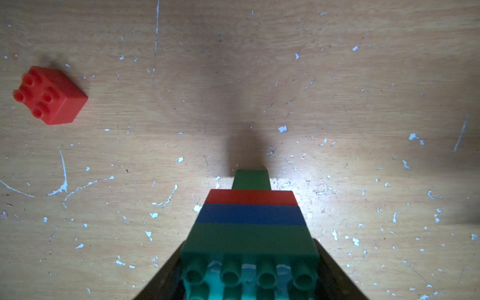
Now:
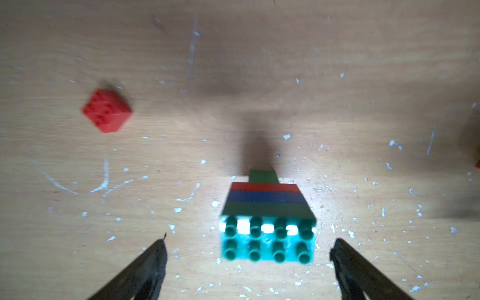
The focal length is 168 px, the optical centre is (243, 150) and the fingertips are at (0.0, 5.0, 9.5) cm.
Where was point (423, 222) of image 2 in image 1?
[440, 229]
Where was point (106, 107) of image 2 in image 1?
[48, 91]
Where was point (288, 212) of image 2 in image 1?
[279, 244]
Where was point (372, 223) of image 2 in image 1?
[381, 230]
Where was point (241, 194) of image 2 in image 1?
[218, 210]
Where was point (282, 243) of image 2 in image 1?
[269, 289]
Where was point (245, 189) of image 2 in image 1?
[225, 201]
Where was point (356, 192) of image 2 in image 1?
[365, 195]
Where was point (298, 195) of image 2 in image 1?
[294, 210]
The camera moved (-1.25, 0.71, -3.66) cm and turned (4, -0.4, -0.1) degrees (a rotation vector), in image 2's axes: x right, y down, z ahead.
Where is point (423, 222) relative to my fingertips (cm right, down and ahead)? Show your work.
Match in image 1: (440, 229)
Lens distortion: small
With the camera's turn undone = (440, 229) rotated by (-4, 0.4, 0.1) degrees = (450, 245)
Shift in x = 450 - 423 = 27 px
Pixels from centre = 450 - 243 = 207 px
Depth = (focal length · move right - pixels from centre · move ahead) / shift = (168 · (-1.25) - 207 · (-3.66)) / 27 = (-210 - (-757.62)) / 27 = 547.62 / 27 = 20.3 cm
Right of the camera ≈ 21.8 cm
Down from the camera ≈ 8.1 cm
Offset = (right, down, depth) - fingertips = (21.8, 8.1, 20.3) - (0.0, 5.0, 9.5) = (21.8, 3.1, 10.8) cm
Would closing now pinch that exact spot? no
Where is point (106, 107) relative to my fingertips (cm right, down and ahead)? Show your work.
Match in image 1: (48, 91)
Lens distortion: small
With the camera's turn undone = (48, 91) rotated by (-4, 0.4, 0.1) degrees = (55, 104)
Shift in x = 55 - 106 = -51 px
Pixels from centre = 55 - 243 = -188 px
Depth = (focal length · move right - pixels from centre · move ahead) / shift = (168 · (-1.25) - (-188) · (-3.66)) / (-51) = (-210 - 688.08) / (-51) = -898.08 / (-51) = 17.6 cm
Right of the camera ≈ -14.4 cm
Down from the camera ≈ -4.3 cm
Offset = (right, down, depth) - fingertips = (-14.4, -4.3, 17.6) - (0.0, 5.0, 9.5) = (-14.4, -9.3, 8.1) cm
Would closing now pinch that exact spot? no
